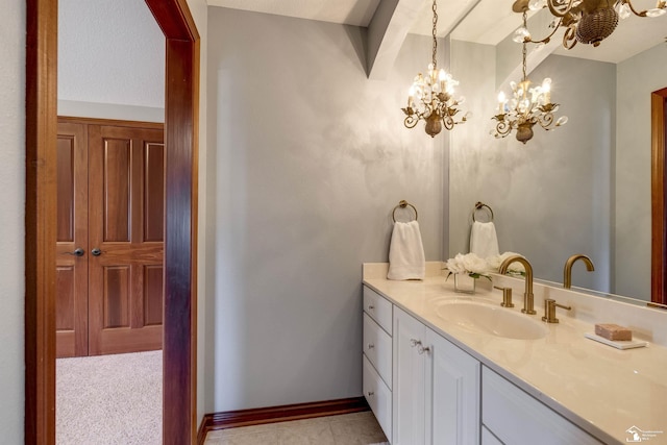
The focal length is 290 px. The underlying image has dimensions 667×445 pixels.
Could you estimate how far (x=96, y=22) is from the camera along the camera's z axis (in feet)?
5.55

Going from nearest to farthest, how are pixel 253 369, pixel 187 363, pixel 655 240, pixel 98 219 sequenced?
pixel 655 240 < pixel 187 363 < pixel 253 369 < pixel 98 219

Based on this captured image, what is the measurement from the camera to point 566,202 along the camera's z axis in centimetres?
124

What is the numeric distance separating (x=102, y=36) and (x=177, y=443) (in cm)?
240

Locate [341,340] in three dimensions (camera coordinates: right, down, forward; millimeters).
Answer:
(51, 772, 1882)

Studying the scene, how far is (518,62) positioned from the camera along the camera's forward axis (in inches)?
59.5

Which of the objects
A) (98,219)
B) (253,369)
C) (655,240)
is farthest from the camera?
(98,219)

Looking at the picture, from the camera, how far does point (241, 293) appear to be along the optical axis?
1.76 metres

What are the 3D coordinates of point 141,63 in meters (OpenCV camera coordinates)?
(-1.41, -1.17, 2.10)

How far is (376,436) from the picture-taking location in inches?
65.5

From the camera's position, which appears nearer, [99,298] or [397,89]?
[397,89]

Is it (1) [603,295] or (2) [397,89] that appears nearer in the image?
(1) [603,295]

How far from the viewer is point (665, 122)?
3.05ft

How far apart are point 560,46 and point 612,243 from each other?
873mm

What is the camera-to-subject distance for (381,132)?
1.92 meters

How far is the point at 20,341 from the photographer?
49cm

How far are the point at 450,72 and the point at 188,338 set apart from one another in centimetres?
227

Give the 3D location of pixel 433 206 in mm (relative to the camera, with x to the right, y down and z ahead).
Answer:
(696, -109, 2006)

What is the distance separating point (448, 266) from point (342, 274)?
66 cm

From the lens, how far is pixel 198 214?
158cm

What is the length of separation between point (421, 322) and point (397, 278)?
70 cm

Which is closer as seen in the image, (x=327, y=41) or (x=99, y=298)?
(x=327, y=41)

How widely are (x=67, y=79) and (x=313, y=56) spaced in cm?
203
